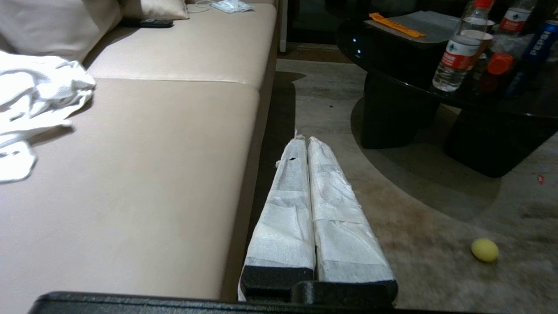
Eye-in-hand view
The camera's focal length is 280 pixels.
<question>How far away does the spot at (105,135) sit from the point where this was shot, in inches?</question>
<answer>21.0 inches.</answer>
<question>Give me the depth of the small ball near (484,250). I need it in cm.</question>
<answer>83.3 centimetres.</answer>
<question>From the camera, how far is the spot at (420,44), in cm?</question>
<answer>100.6 centimetres.</answer>
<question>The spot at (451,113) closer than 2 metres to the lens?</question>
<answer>Yes.</answer>
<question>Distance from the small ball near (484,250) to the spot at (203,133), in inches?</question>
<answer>34.2 inches.</answer>
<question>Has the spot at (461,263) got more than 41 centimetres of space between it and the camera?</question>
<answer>Yes.</answer>
